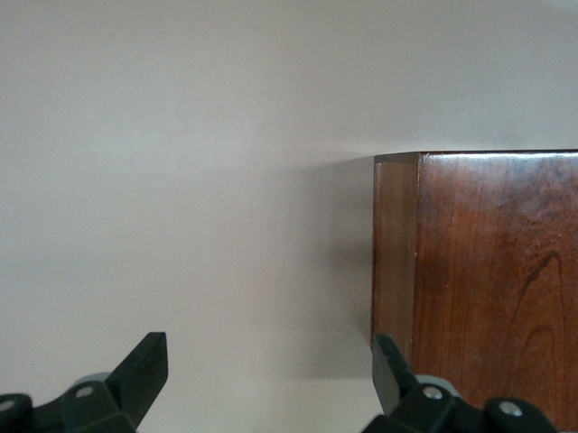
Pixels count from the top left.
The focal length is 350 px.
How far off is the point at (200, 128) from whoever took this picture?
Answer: 22.8 inches
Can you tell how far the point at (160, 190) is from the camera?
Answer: 23.4 inches
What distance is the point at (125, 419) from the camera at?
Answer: 4.4 inches
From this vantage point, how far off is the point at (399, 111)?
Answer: 22.5 inches
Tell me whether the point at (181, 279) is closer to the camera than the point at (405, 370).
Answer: no
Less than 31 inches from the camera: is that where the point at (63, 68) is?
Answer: yes
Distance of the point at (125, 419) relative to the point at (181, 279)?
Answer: 20.7 inches
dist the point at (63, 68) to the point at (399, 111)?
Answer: 21.7 inches
